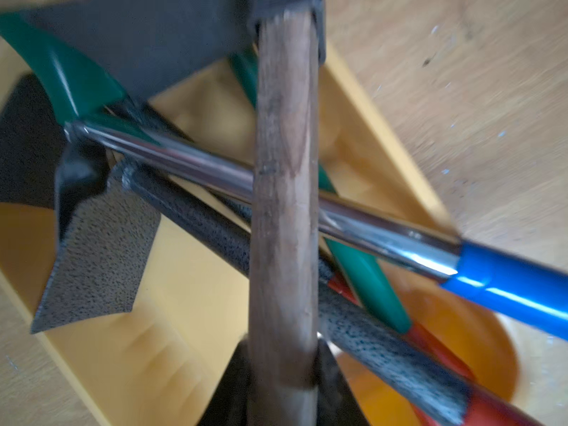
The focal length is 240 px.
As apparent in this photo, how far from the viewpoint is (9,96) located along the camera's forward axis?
14.4 cm

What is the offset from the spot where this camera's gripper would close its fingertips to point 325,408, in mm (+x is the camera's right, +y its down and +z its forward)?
(14, 0, -27)

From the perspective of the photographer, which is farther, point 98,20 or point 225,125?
point 225,125

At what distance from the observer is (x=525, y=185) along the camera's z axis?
0.625 feet

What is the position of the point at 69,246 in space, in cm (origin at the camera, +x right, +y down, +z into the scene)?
(-13.6, 2.0, 14.6)

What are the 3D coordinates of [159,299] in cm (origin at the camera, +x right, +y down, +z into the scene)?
(-11.5, 7.5, 21.5)

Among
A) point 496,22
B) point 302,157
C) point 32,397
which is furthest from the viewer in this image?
point 32,397

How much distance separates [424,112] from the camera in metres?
0.190

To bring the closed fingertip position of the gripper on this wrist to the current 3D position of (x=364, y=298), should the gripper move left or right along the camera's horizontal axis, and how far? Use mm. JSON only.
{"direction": "right", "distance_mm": 48}

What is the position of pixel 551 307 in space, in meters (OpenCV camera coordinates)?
(0.110, 0.037, 0.102)

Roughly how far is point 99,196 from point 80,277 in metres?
0.055

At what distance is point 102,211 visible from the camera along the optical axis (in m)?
0.157

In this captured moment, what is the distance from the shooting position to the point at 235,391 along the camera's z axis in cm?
6.7

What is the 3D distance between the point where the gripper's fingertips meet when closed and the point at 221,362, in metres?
0.156

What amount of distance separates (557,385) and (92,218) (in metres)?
0.381

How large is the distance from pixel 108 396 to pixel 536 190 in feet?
1.134

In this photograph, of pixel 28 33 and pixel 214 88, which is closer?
pixel 28 33

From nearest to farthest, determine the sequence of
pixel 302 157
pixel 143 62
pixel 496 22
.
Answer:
pixel 302 157 < pixel 143 62 < pixel 496 22

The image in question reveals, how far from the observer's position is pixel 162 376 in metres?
0.196

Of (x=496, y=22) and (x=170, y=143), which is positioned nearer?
(x=170, y=143)

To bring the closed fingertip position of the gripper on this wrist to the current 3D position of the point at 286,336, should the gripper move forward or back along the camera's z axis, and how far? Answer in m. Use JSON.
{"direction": "back", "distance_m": 0.019}

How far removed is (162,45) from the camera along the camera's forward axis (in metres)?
0.112

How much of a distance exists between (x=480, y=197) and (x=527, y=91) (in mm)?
79

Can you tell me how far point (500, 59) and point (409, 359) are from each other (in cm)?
21.1

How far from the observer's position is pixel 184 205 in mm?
151

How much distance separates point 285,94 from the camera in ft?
0.300

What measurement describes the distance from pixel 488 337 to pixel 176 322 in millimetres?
235
